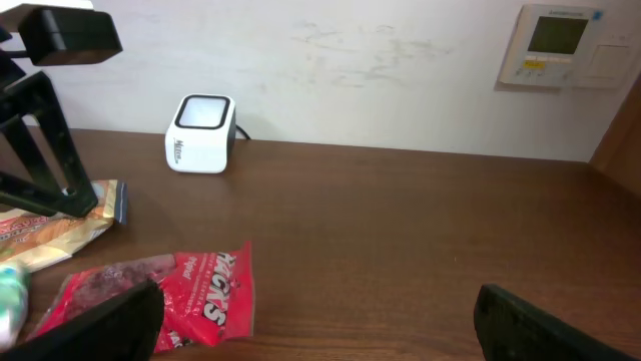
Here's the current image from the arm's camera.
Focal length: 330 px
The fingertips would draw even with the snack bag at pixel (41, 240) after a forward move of 186mm.
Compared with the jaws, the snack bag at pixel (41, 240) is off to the left.
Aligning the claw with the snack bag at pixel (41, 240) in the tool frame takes 270mm left and 112mm down.
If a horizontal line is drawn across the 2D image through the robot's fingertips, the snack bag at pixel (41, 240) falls above it.
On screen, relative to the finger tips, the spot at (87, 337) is lower.
